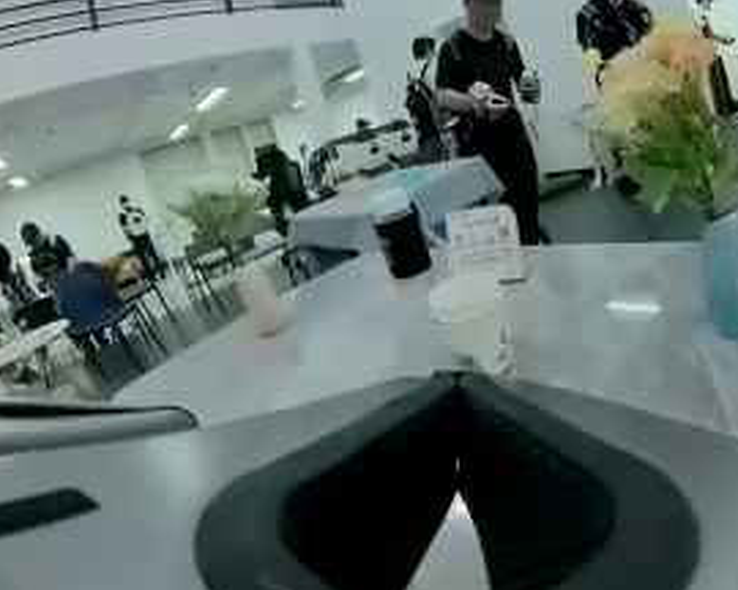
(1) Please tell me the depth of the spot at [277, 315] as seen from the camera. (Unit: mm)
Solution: 754 mm
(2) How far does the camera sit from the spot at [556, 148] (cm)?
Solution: 333.9 cm
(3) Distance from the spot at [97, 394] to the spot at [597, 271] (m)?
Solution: 3.284 m
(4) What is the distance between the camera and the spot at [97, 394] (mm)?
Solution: 2830 mm
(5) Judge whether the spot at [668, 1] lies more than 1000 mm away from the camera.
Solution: yes
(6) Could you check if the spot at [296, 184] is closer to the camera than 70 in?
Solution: no
